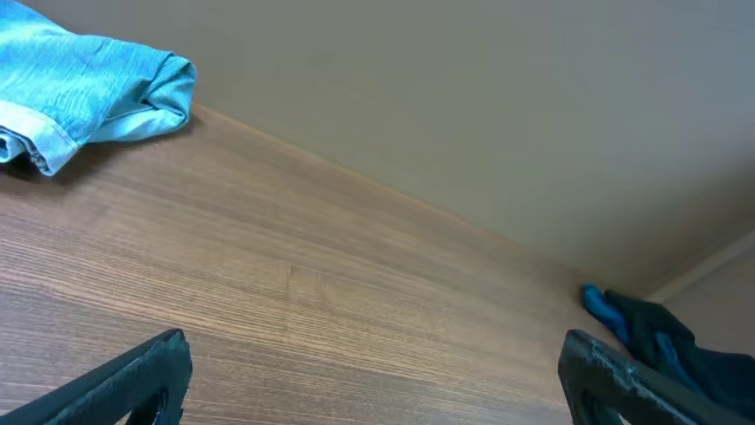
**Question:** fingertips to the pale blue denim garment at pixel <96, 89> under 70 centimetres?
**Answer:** yes

